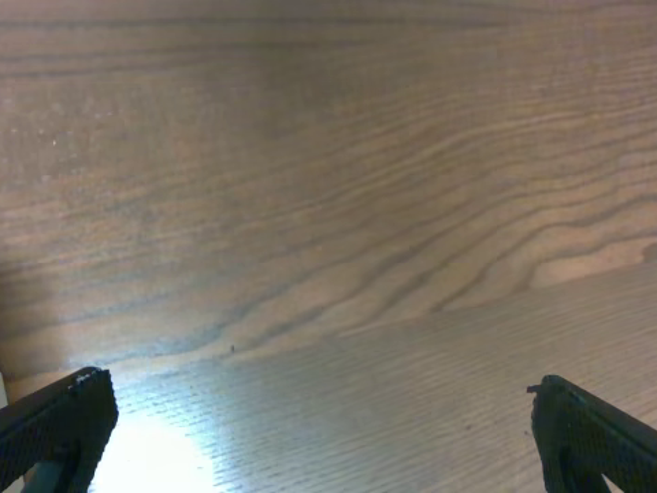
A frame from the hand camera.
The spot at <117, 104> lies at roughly 0.266m from the camera.
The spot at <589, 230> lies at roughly 0.340m from the camera.
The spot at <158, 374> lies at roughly 0.274m from the camera.
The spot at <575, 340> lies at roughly 0.339m from the camera.
